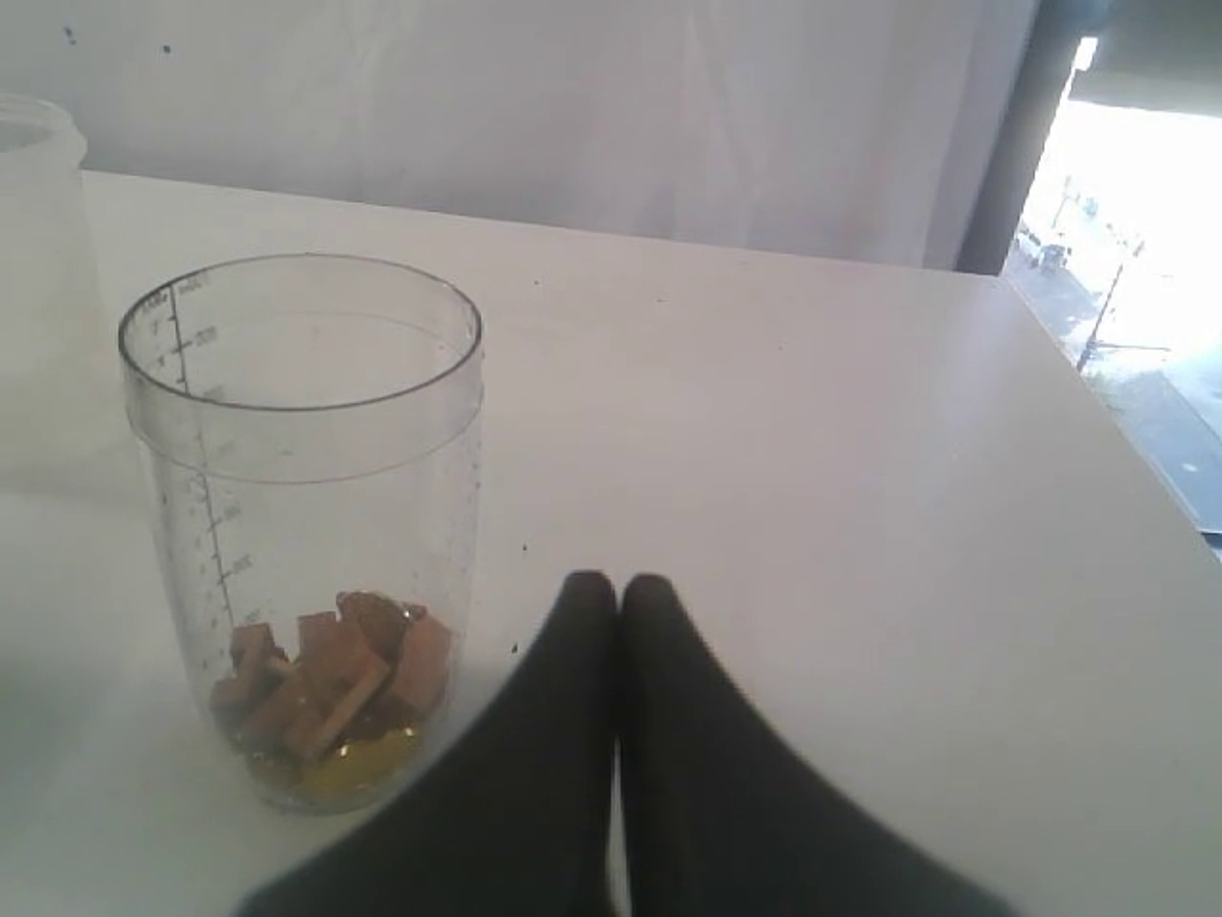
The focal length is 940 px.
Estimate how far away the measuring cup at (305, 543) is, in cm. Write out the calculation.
True size ≈ 15.6 cm
Edge pixels: (297, 257), (313, 810)
Size in the image = √((313 − 297)² + (810 − 257)²) = 553 px
Depth = focal length × true size / size in the image = 940 × 15.6 / 553 = 26.5 cm
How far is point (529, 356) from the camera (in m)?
0.547
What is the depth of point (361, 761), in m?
0.265
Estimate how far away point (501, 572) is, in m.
0.383
